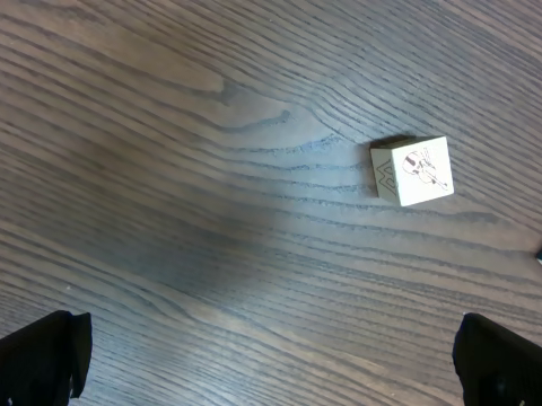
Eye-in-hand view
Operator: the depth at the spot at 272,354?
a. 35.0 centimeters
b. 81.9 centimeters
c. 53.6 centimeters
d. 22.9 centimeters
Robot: d
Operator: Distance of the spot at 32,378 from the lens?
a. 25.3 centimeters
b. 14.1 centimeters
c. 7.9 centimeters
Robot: c
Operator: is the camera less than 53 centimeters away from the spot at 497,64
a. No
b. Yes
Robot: b
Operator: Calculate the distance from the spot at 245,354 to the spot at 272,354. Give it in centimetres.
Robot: 1.7 centimeters
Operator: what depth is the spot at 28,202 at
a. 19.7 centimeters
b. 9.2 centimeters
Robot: a
